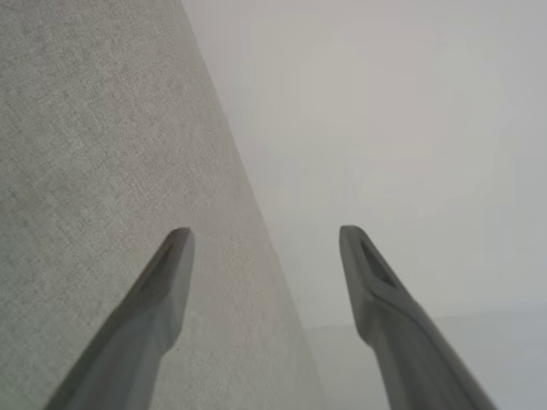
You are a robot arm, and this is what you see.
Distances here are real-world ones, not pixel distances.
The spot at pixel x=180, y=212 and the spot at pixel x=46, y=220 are 10.2 cm apart.
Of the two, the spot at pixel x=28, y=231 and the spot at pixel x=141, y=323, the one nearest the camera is the spot at pixel x=141, y=323.
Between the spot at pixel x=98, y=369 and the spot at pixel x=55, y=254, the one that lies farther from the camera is the spot at pixel x=55, y=254.
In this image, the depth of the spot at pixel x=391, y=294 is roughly 7.7 cm.
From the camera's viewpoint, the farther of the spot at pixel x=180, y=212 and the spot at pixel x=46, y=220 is the spot at pixel x=180, y=212.
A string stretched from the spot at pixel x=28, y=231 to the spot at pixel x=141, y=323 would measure 10.0 cm.
